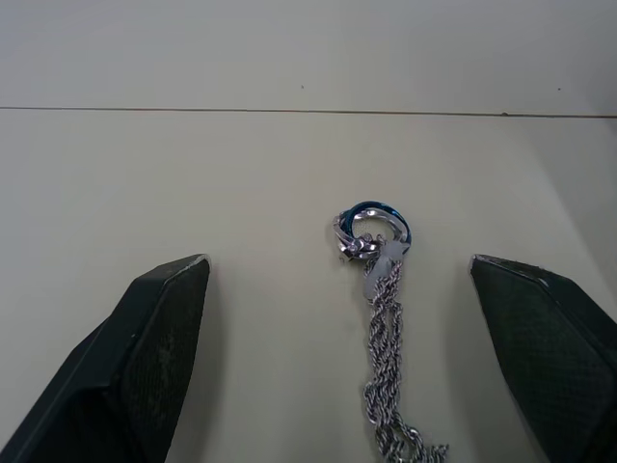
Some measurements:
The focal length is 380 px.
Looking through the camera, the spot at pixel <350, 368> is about 3.5 in away.
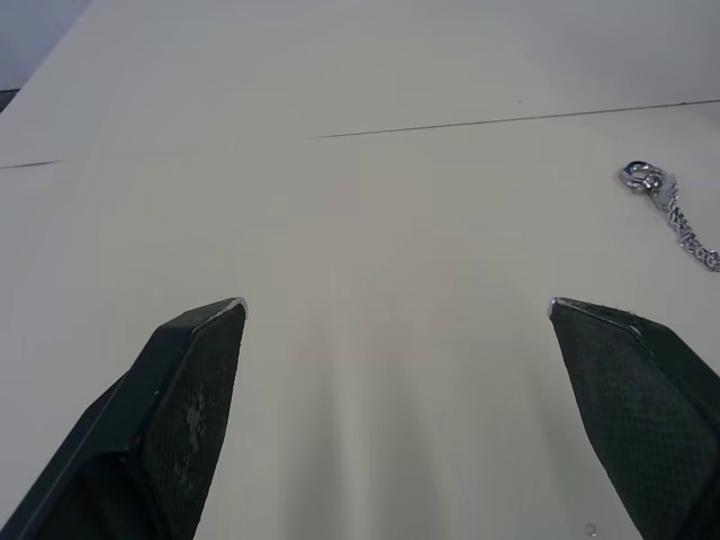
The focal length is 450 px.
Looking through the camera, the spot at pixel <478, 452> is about 5.7 in away.
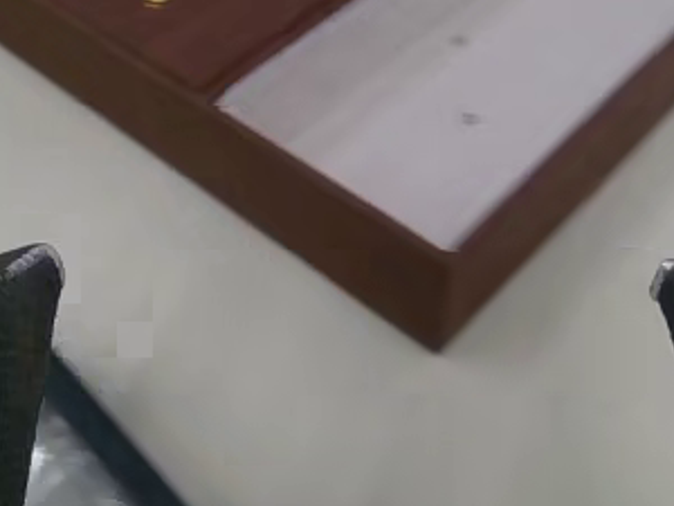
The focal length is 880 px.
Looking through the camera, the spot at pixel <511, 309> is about 6.9 in away.
